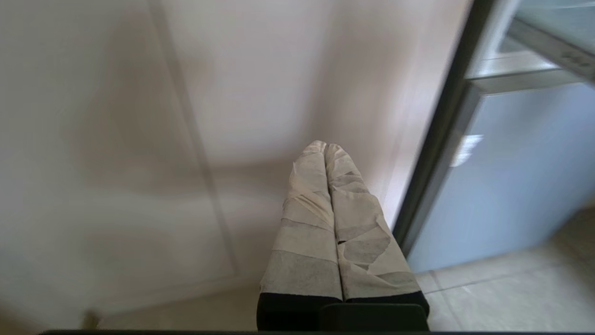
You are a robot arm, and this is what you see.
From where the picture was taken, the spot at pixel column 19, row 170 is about 57.8 centimeters away.
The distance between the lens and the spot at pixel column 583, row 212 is 132.6 centimeters.
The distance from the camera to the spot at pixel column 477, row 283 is 112.5 centimeters.
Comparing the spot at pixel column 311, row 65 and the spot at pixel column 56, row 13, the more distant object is the spot at pixel column 311, row 65.
